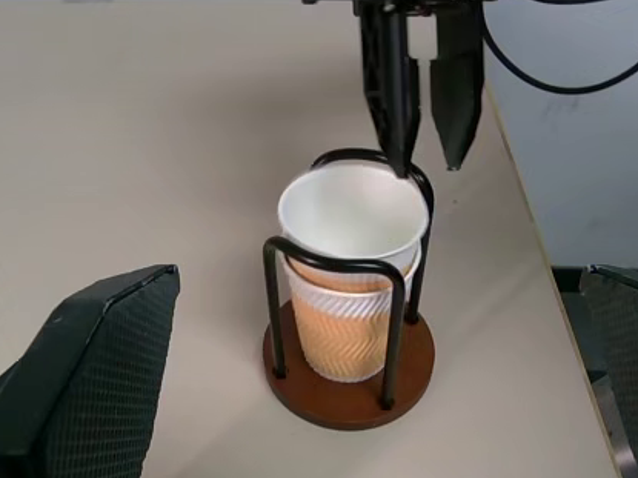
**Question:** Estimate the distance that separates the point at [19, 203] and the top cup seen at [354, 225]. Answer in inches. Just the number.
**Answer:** 11.6

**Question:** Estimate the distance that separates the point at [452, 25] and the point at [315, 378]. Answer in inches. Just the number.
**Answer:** 7.9

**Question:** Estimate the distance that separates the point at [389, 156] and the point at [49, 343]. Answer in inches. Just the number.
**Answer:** 8.8

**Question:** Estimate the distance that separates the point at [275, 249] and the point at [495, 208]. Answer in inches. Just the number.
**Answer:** 9.1

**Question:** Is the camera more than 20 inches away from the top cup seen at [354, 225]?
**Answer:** No

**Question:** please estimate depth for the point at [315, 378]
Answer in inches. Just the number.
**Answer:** 13.7

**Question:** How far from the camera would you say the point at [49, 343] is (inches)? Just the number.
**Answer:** 2.8

